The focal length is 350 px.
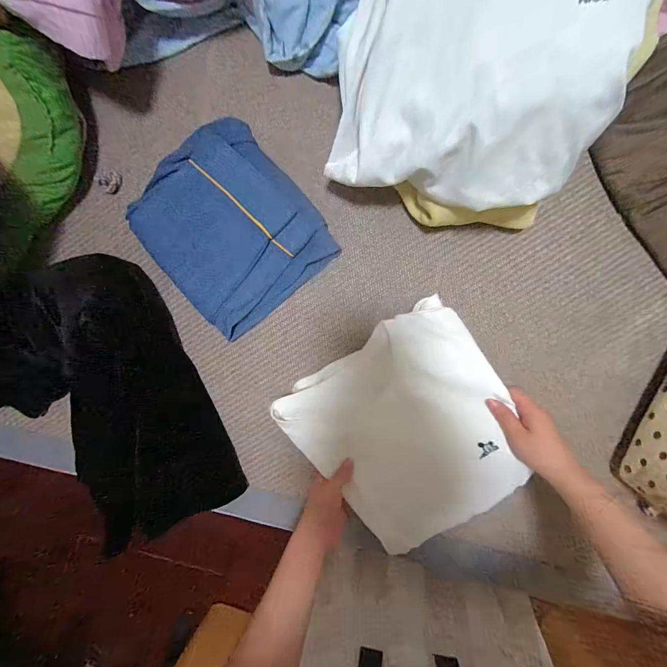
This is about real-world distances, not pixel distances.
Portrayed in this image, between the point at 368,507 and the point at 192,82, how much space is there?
0.683 metres

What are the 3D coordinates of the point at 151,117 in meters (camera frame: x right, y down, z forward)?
(-0.286, -0.340, 0.544)

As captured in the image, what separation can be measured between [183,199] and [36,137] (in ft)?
0.619

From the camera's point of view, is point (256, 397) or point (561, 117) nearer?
point (561, 117)

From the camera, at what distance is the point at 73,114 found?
50.1 cm

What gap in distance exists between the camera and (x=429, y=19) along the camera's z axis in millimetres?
327

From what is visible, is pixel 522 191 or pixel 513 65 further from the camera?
pixel 522 191

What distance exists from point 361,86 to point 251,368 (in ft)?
1.326

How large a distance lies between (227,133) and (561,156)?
1.360ft

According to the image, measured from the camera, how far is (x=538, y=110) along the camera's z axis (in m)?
0.324

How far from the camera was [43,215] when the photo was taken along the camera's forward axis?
0.519m

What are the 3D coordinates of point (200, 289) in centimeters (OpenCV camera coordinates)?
(-20.0, -6.6, 52.2)

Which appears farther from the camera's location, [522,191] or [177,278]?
[177,278]

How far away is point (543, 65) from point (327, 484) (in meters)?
0.503

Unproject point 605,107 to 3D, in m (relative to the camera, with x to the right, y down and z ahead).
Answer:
(0.250, -0.208, 0.318)

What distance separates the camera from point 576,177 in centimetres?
48.7

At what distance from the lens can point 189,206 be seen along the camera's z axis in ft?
1.647

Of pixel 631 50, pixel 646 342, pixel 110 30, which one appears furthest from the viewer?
pixel 646 342

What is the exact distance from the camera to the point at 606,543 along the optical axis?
1.111 ft

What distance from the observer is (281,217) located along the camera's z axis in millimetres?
487

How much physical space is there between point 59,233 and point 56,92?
0.190 metres

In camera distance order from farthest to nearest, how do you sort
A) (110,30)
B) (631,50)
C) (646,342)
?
(646,342) → (110,30) → (631,50)

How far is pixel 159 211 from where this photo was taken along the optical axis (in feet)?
1.668
